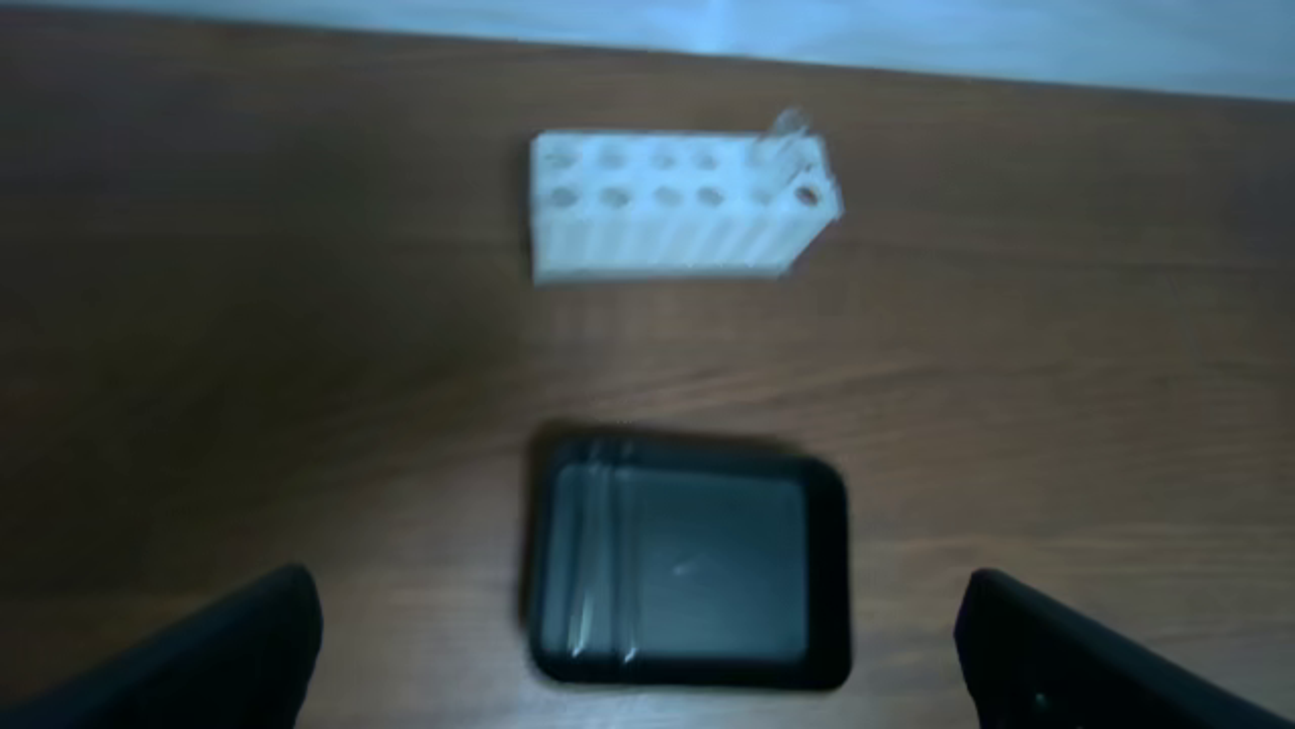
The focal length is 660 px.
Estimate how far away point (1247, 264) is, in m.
0.567
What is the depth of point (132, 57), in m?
0.444
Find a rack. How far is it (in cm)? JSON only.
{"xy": [678, 203], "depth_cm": 38.6}
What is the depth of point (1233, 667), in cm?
45.3
